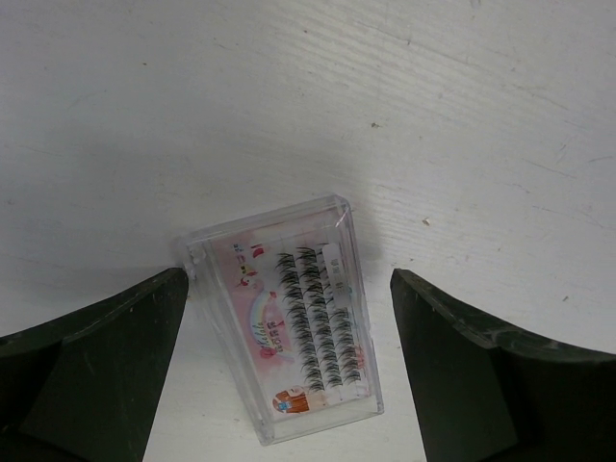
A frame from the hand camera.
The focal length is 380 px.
**Question:** Need depth of the loose lash packet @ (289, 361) from the camera. Reply in plain English.
**Answer:** Around 17.8 centimetres.

